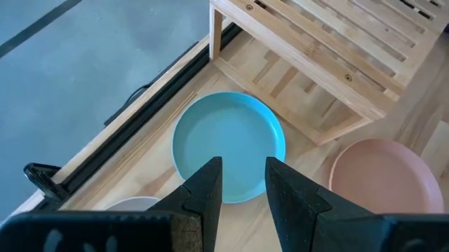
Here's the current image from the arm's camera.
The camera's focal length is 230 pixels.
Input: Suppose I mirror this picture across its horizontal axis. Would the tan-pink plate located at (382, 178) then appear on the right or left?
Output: right
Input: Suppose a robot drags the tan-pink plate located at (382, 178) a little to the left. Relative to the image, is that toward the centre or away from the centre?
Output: toward the centre
